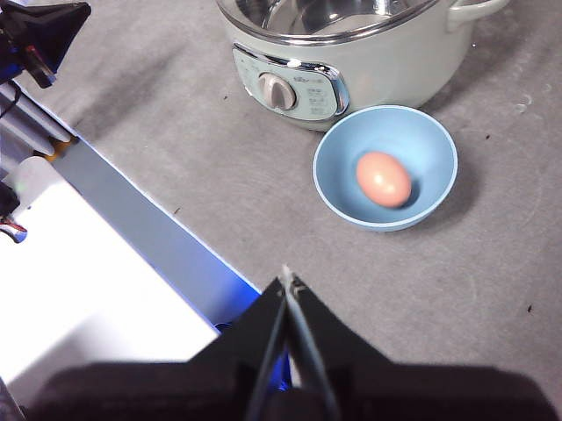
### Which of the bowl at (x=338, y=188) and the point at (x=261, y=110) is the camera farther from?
point at (x=261, y=110)

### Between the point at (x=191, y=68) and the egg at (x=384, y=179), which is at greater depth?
point at (x=191, y=68)

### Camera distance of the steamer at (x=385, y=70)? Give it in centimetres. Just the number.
33.0

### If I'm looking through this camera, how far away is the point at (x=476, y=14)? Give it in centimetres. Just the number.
30.5

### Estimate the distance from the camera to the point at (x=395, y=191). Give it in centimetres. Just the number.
34.7

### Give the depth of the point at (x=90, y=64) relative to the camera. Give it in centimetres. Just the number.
57.9

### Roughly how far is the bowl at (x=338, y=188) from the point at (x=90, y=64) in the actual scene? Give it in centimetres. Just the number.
43.8

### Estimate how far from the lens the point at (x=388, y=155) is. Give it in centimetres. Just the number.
36.2

